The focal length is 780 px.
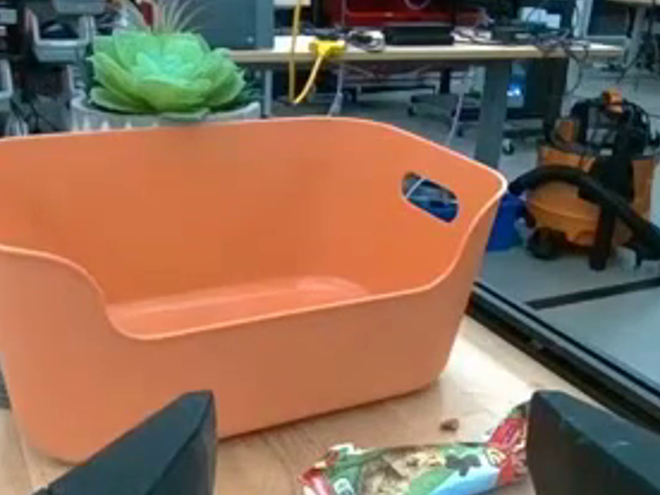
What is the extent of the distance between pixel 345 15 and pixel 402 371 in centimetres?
393.5

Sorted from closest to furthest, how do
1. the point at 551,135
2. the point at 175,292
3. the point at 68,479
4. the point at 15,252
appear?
the point at 68,479, the point at 15,252, the point at 175,292, the point at 551,135

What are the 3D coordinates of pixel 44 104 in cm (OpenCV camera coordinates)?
(-83.4, -41.6, 224.4)

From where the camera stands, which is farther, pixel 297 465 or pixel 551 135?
pixel 551 135

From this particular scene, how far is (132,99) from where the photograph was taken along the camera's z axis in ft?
1.568

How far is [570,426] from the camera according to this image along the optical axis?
93mm

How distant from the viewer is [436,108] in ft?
14.894

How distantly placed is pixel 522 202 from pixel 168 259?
2.627 metres

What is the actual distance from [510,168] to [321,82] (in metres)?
1.117

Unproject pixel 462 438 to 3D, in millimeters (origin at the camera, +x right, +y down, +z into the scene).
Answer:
(68, 98, 394)

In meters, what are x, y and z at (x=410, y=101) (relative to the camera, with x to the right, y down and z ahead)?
(0.479, -0.875, 4.752)

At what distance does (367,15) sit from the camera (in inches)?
165.11

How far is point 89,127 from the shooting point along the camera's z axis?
49.8 centimetres

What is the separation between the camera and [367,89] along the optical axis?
15.393ft

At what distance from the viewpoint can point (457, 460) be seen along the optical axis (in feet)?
1.123

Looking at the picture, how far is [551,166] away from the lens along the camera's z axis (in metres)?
2.855

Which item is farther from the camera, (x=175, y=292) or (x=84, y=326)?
(x=175, y=292)

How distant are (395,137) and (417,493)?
241 millimetres

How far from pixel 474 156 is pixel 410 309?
121.48 inches

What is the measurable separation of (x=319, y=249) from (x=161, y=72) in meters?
0.156

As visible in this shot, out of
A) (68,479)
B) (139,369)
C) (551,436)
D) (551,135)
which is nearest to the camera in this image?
(68,479)

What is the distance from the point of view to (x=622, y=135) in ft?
8.931
